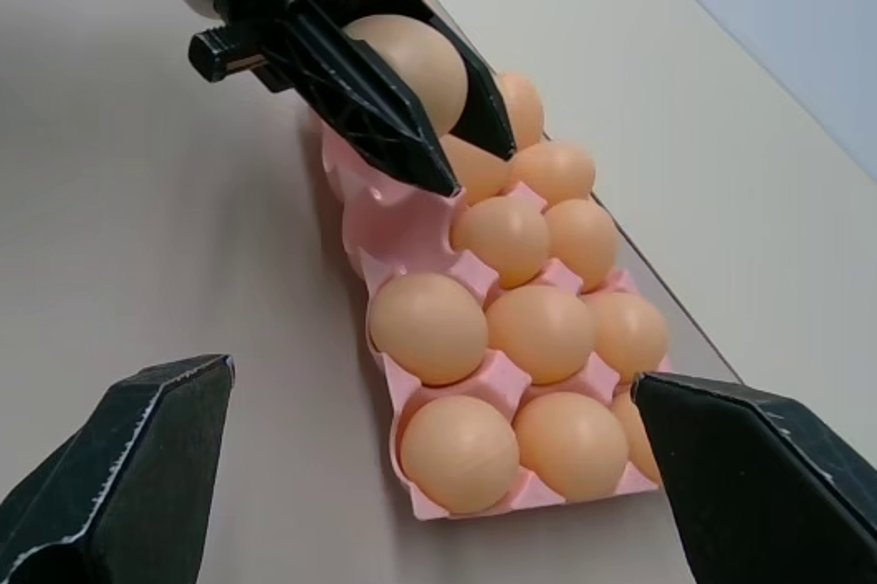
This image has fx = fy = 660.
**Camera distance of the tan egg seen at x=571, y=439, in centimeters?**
22.7 centimeters.

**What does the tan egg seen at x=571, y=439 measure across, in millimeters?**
41 millimeters.

